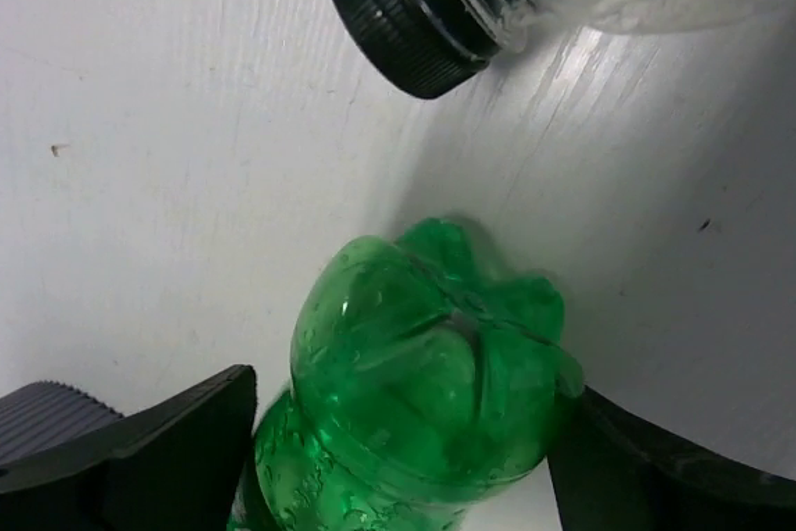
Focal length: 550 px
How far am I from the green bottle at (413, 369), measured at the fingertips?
50mm
